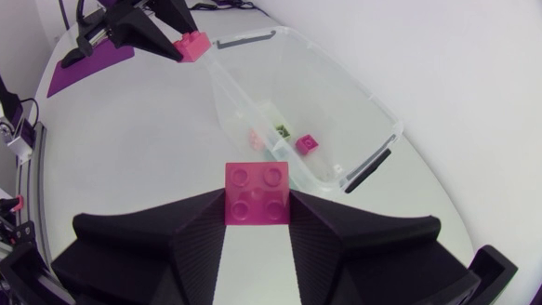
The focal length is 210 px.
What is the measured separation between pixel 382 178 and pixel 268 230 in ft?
0.904

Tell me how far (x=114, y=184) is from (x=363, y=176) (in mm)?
400

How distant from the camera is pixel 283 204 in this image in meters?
0.101

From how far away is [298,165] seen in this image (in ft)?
0.638

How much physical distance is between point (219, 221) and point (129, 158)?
1.167 ft

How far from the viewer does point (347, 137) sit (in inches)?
13.83

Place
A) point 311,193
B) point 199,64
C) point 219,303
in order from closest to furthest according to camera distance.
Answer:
point 311,193
point 219,303
point 199,64

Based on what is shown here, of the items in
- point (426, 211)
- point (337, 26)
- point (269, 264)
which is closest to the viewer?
point (269, 264)

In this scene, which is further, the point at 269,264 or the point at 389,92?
the point at 389,92

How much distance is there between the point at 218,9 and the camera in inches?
29.49

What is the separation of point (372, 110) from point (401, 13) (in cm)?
33.7

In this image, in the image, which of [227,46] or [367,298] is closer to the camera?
[367,298]

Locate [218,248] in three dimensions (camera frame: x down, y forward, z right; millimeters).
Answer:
(43, 85, -23)

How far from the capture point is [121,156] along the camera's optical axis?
13.35 inches

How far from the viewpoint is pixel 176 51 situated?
18.0 centimetres

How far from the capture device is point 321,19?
1.932 ft

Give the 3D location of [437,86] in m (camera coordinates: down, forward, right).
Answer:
(-0.150, 0.381, 0.412)

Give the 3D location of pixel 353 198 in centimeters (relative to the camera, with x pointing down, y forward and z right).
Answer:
(9.1, 38.4, 16.1)

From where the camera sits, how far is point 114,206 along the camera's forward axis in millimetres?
288

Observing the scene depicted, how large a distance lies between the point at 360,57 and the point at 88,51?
2.086 feet

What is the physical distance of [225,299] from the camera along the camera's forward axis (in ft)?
0.837
